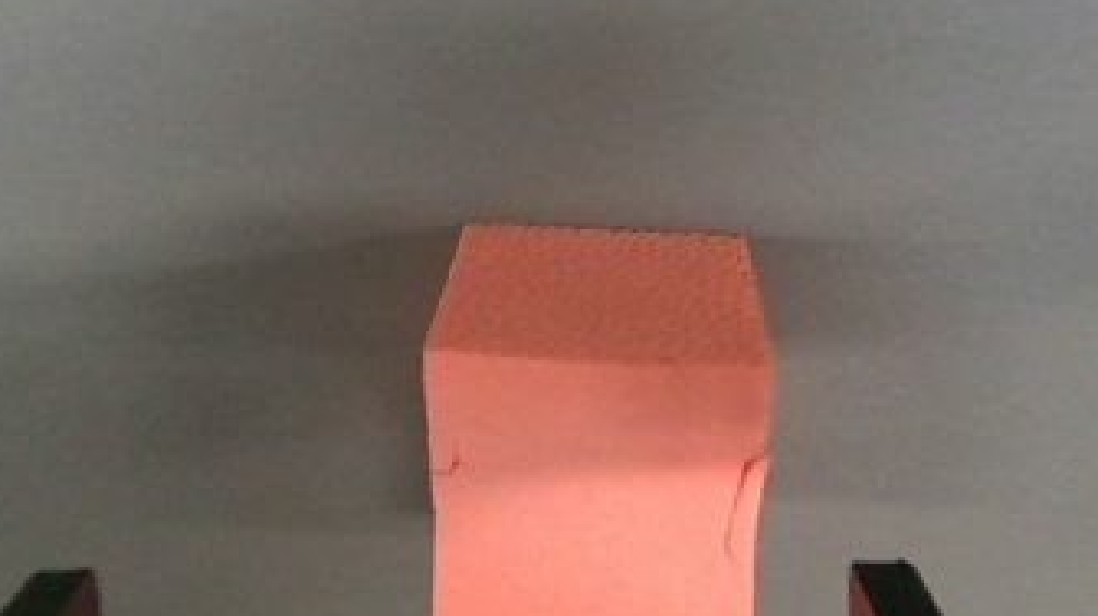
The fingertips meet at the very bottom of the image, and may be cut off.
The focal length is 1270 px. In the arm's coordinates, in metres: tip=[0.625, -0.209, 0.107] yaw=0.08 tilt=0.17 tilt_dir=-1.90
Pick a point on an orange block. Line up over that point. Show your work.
Orange block: pixel (594, 358)
Spot straight below the gripper: (522, 365)
Offset right in the picture ≈ 0.013 m
Offset up in the picture ≈ 0.001 m
Picture right, in the arm's axes = (cos(yaw), sin(yaw)) = (cos(0.08), sin(0.08)) = (0.997, 0.080)
Picture up, in the arm's axes = (-sin(yaw), cos(yaw)) = (-0.080, 0.997)
Move = offset right · picture right + offset up · picture up = 0.013 · (0.997, 0.080) + 0.001 · (-0.080, 0.997) = (0.013, 0.002) m
Goal = tip + move = (0.625, -0.209) + (0.013, 0.002) = (0.638, -0.207) m
Distance to move = √(0.013² + 0.002²) = 0.013 m
Lined up before the move (within 0.02 m)? 0.013 < 0.02, so yes
